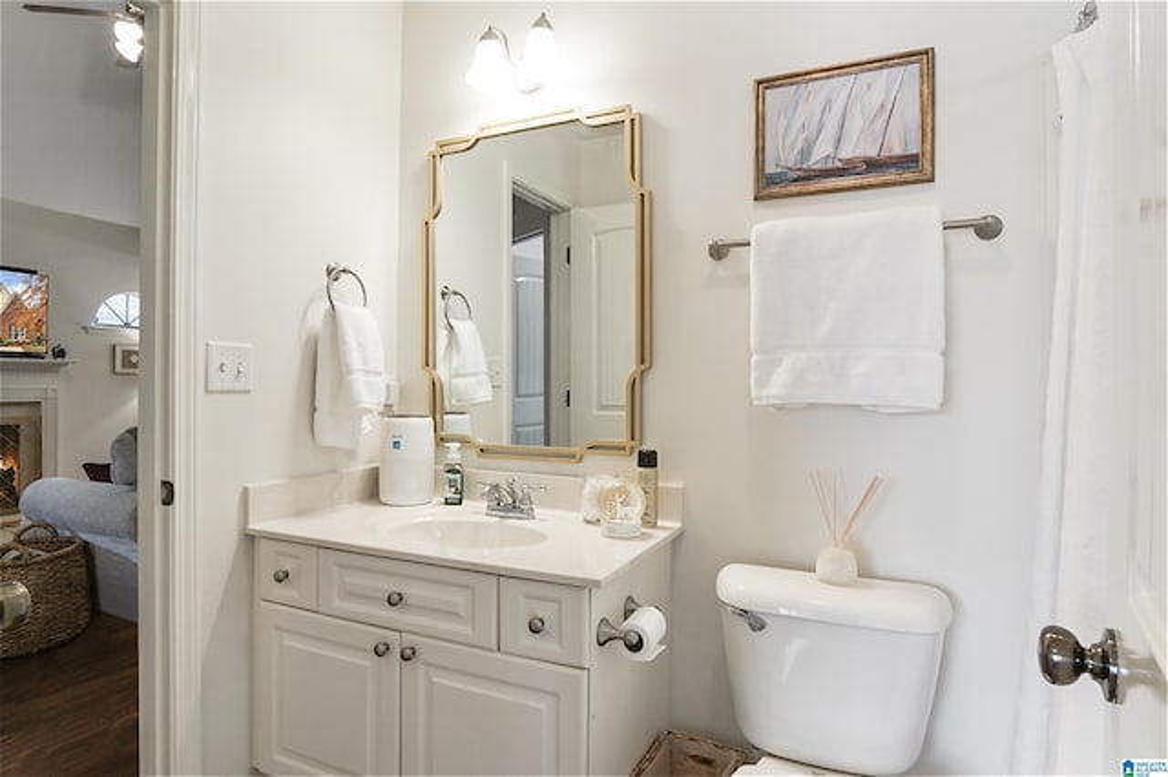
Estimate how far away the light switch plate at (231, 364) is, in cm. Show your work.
Edges: (228, 342), (228, 393)
Real size ~ 11.7 cm
Size in pixels = 393 - 342 = 51 px
Focal length ~ 620 px
Depth = focal length * real size / size in pixels = 620 * 11.7 / 51 = 142.2 cm
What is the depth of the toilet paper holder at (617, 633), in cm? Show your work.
Edges: (631, 596), (631, 652)
Real size ~ 10.5 cm
Size in pixels = 652 - 596 = 56 px
Depth = focal length * real size / size in pixels = 620 * 10.5 / 56 = 116.2 cm
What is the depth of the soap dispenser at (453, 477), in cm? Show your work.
Edges: (453, 442), (453, 505)
Real size ~ 17.9 cm
Size in pixels = 505 - 442 = 63 px
Depth = focal length * real size / size in pixels = 620 * 17.9 / 63 = 176.2 cm
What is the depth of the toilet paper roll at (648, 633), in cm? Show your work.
Edges: (644, 605), (644, 662)
Real size ~ 10.5 cm
Size in pixels = 662 - 605 = 57 px
Depth = focal length * real size / size in pixels = 620 * 10.5 / 57 = 114.2 cm
